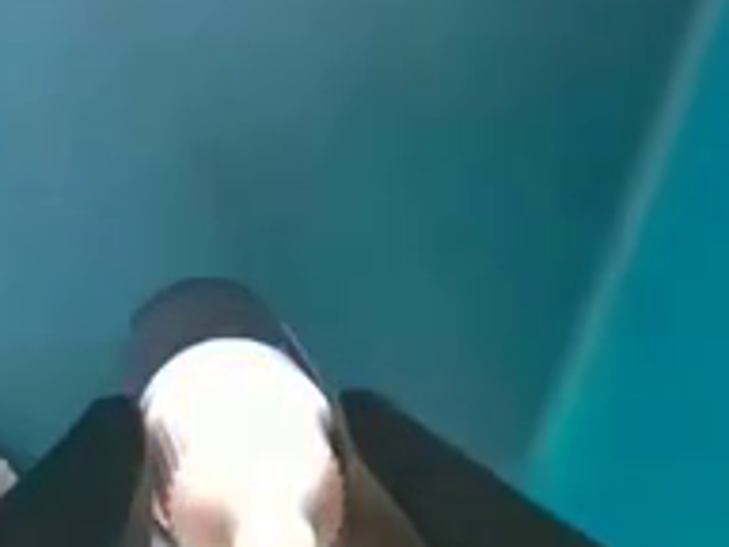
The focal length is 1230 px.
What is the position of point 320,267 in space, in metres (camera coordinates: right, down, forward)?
(-0.006, -0.001, 0.156)

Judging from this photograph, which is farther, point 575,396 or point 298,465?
point 575,396

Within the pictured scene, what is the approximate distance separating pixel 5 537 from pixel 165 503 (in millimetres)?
23

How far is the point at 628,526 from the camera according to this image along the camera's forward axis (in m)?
0.139

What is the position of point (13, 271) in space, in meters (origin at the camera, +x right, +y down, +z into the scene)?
(-0.046, 0.000, 0.157)

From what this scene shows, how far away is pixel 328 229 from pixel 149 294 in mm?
24

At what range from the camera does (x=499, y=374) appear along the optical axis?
0.516 ft

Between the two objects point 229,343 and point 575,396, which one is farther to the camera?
point 575,396

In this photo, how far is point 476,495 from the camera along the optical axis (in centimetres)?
8.7

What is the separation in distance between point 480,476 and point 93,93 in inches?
3.30

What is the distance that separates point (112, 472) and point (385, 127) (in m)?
0.076

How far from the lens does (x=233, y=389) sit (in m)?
0.099

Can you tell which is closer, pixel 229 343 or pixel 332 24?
pixel 229 343

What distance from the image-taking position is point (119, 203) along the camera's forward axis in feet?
0.510

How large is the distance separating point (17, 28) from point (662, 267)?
0.274ft

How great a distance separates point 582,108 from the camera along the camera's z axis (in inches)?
5.96

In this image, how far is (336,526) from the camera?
0.317 feet

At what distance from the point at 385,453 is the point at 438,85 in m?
0.068

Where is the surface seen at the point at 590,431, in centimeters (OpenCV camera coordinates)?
(2.6, 1.9, 15.6)

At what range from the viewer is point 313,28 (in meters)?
0.151

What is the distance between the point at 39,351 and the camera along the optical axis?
0.159 m
